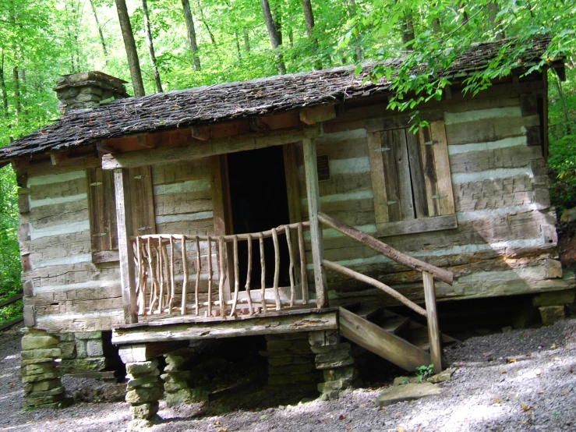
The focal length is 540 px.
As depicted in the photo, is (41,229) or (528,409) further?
(41,229)

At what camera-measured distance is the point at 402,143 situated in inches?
308

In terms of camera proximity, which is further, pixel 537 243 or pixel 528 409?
pixel 537 243

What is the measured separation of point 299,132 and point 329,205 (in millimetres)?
1636

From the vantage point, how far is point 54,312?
8969 millimetres

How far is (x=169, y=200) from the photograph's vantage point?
855 cm

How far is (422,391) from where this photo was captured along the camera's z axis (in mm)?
5586

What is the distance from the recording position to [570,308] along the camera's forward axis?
7836 millimetres

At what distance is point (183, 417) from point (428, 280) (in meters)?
3.75

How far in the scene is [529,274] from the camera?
294 inches

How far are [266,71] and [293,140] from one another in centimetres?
1044

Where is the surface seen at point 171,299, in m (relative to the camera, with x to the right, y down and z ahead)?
(-1.46, 1.05, 6.85)

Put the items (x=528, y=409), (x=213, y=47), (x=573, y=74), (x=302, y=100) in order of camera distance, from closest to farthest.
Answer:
(x=528, y=409) → (x=302, y=100) → (x=573, y=74) → (x=213, y=47)

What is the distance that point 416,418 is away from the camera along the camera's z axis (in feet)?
16.4

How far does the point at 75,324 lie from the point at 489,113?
7182mm

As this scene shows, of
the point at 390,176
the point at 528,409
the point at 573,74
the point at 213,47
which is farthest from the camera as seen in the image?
the point at 213,47

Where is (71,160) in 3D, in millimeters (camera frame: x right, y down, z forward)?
(-3548, -913, 8914)

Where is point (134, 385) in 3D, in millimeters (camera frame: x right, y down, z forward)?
(-1983, 2190, 7031)

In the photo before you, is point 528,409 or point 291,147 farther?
point 291,147

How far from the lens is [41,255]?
9047 mm

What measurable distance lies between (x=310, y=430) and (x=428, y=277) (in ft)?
7.04

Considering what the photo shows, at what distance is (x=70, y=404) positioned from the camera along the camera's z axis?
8953 mm

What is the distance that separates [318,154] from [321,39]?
7.86 m
